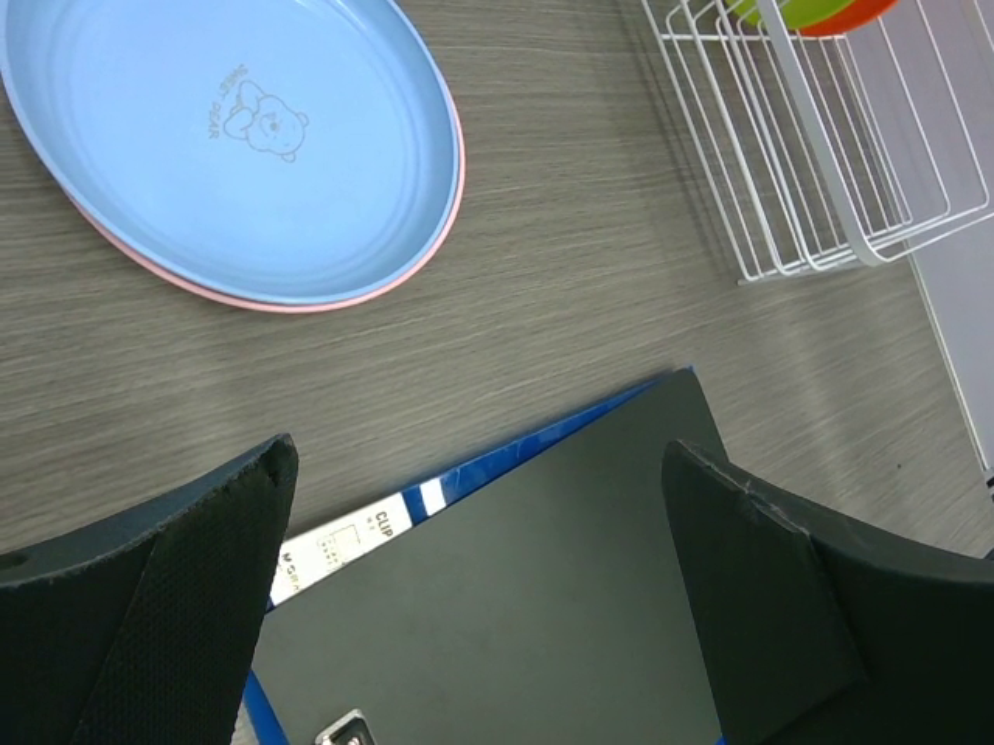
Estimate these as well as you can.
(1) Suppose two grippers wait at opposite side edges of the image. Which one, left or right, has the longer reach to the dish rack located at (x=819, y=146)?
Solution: Left.
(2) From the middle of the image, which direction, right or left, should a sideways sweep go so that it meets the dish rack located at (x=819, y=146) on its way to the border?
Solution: Right.
